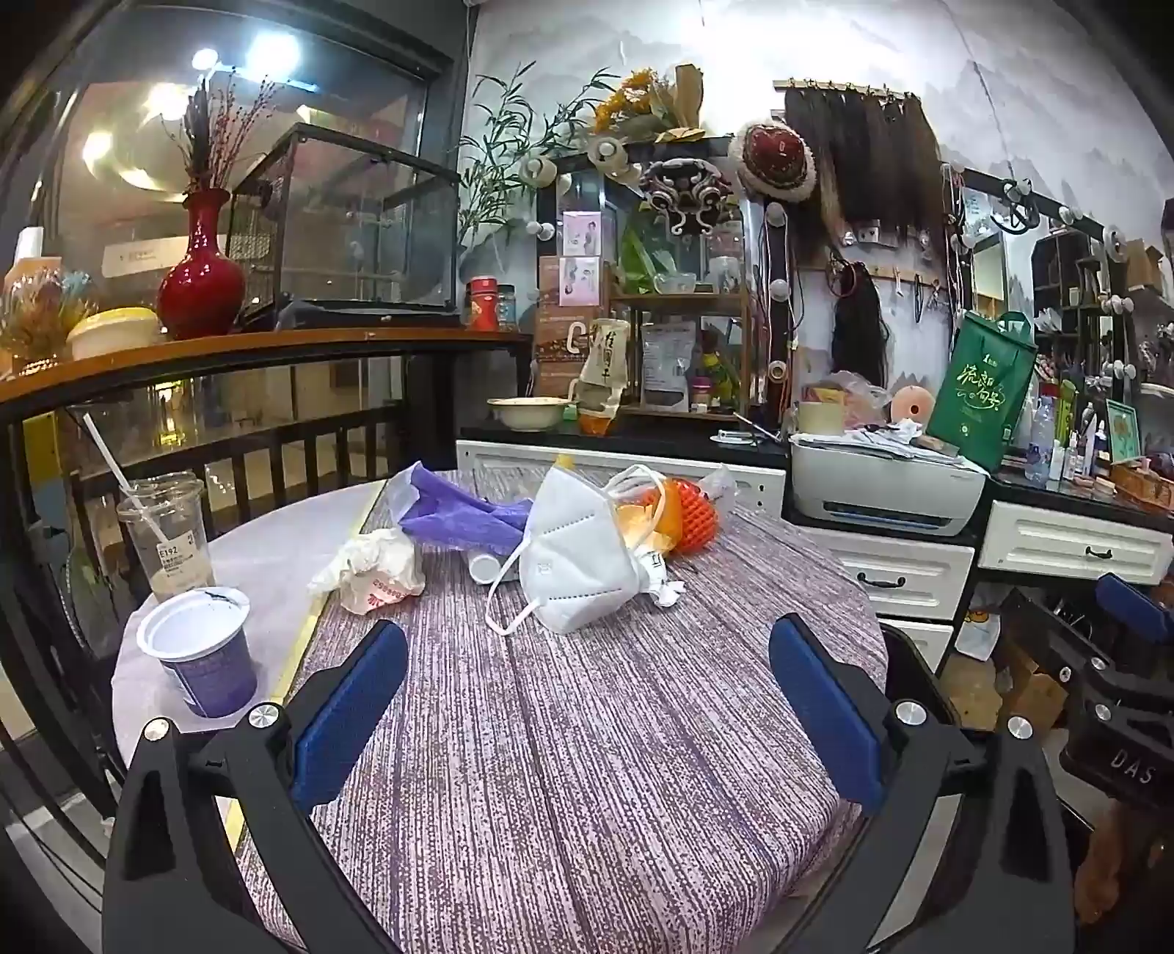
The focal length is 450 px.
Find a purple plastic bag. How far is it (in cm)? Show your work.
Pixel: (434, 511)
Endpoints: (442, 547), (462, 490)
Size in the image = sqrt((462 - 442)^2 + (547 - 490)^2) = 60 px
Actual size ≈ 5.0 cm
Distance from the camera = focal length * actual size / size in the image = 450 * 5.0 / 60 = 37.5 cm
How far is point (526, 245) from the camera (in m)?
1.32
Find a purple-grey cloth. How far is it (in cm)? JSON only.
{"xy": [617, 787], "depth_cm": 18.9}
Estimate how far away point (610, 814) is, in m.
0.17
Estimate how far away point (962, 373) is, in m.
0.70
